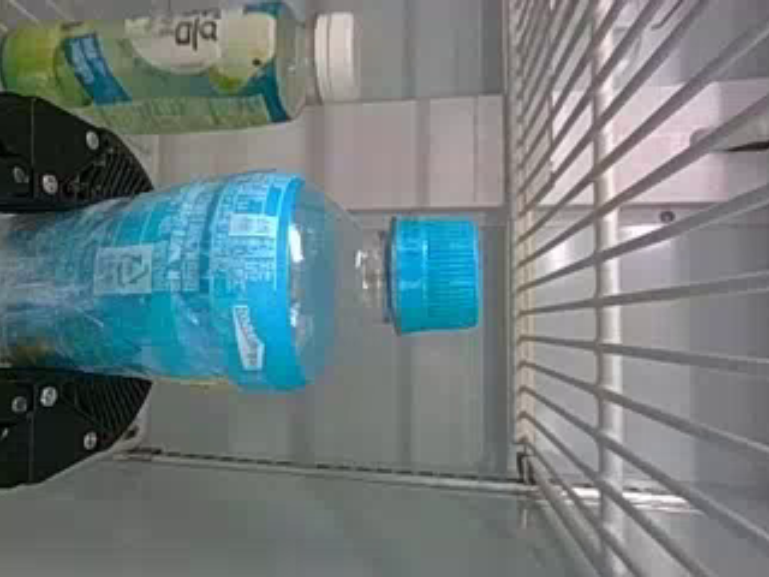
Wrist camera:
Prompt: For an observer way out past the white-capped green bottle at (x=200, y=70) and the bright blue cap at (x=436, y=256), facing the camera, which would be the foreground object, the white-capped green bottle at (x=200, y=70) or the bright blue cap at (x=436, y=256)?
Response: the white-capped green bottle

Prompt: If this photo were mirrored horizontally, which would appear on the left, the white-capped green bottle at (x=200, y=70) or the bright blue cap at (x=436, y=256)?
Response: the bright blue cap

Prompt: Would choosing the bright blue cap at (x=436, y=256) be an error if the request was for whichever of the bright blue cap at (x=436, y=256) and the white-capped green bottle at (x=200, y=70) is further left in the image?
Response: yes

